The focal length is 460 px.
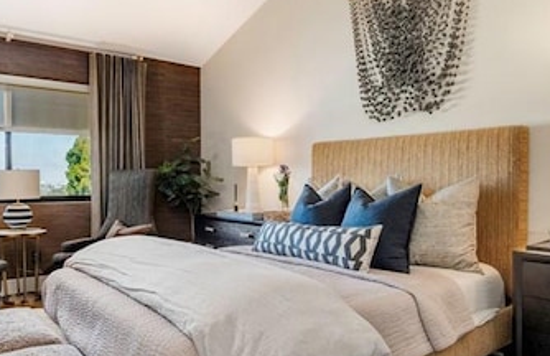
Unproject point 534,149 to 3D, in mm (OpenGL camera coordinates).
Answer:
(1553, 170, -2807)

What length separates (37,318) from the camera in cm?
218

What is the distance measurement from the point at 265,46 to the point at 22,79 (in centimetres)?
239

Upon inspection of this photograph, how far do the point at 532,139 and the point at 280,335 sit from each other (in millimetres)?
2149

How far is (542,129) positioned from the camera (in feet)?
9.09

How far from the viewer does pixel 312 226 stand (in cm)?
280

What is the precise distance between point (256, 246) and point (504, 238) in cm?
154

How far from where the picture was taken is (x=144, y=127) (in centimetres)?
502

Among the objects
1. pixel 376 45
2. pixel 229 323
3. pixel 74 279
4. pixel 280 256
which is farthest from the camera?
pixel 376 45

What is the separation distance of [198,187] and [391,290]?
3.36m

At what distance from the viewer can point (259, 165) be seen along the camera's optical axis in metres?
4.34

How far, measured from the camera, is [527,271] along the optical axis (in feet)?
7.66

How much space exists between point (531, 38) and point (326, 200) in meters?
1.55

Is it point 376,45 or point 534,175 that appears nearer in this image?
point 534,175

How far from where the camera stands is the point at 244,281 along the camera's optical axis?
1.71m

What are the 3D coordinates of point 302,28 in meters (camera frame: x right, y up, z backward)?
(0.24, 1.34, -4.19)

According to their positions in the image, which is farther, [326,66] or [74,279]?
[326,66]

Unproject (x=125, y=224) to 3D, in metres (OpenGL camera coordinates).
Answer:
(-1.46, -0.46, -4.46)

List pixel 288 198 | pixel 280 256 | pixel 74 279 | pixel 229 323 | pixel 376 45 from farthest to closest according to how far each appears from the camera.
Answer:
pixel 288 198 > pixel 376 45 > pixel 280 256 > pixel 74 279 > pixel 229 323

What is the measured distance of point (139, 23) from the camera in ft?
14.6

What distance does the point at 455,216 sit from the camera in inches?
104

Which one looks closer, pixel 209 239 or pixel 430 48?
pixel 430 48

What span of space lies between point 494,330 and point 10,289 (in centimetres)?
413
